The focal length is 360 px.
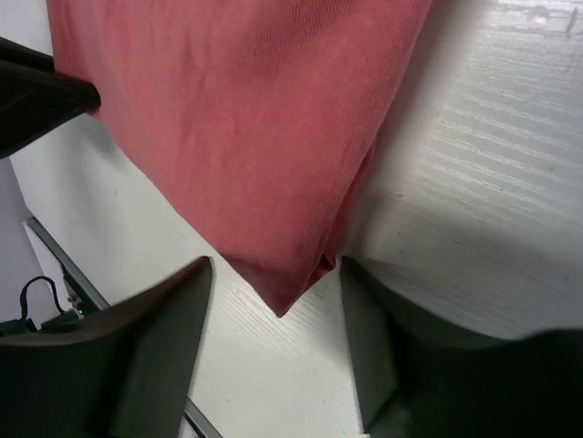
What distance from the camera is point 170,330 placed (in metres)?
0.09

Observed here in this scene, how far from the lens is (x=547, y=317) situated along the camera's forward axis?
3.98 inches

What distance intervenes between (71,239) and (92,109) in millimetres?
324

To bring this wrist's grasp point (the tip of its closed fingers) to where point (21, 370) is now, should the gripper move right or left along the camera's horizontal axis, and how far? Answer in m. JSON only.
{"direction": "left", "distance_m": 0.030}

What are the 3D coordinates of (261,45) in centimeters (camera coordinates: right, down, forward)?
(-1.0, -6.0, 11.9)

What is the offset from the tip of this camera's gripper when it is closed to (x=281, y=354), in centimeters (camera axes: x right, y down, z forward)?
(0.0, 6.0, 6.0)

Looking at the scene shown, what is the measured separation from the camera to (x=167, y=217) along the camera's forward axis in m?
0.25

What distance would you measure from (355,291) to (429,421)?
0.179 feet

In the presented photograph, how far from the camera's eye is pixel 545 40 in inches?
3.20

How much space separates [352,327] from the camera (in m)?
0.12

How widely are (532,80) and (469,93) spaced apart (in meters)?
0.01

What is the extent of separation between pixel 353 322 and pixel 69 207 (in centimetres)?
44.2

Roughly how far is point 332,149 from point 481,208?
0.05 m

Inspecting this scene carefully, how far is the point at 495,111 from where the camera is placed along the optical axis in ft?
0.30

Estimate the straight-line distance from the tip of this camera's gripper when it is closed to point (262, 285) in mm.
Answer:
11

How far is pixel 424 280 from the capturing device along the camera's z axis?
0.13 metres

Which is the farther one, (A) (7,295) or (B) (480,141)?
(A) (7,295)

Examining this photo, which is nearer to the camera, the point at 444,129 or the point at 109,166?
the point at 444,129

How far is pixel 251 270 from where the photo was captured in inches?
6.05

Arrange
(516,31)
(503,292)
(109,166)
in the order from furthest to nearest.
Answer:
(109,166)
(503,292)
(516,31)

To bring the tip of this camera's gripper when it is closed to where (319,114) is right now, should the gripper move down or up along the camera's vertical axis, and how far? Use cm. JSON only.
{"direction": "up", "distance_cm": 5.2}

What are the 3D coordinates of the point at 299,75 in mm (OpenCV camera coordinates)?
(2, -48, 115)

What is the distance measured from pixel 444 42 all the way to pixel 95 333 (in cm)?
10.9

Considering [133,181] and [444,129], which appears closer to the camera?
[444,129]

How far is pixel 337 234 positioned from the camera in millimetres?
138

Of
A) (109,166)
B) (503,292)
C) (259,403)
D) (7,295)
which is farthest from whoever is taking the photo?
(7,295)

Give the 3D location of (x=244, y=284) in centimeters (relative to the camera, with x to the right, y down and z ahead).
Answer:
(-2.8, 3.5, 21.2)
